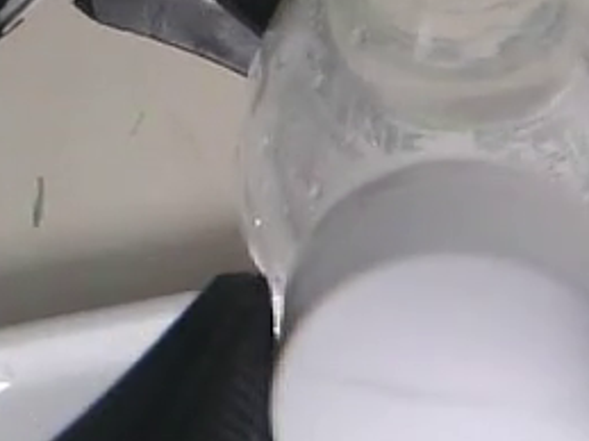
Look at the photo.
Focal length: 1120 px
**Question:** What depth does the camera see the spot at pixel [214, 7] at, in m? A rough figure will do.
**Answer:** Approx. 0.23 m

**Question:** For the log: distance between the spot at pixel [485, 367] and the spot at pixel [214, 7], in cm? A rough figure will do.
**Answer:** Approx. 15 cm

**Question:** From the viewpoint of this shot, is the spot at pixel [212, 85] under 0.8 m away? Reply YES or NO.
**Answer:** YES

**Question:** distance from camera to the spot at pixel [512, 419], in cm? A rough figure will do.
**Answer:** Approx. 9 cm

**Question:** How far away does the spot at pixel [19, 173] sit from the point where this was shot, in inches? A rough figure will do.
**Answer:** Approx. 14 in

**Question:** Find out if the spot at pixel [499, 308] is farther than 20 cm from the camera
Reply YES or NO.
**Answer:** NO

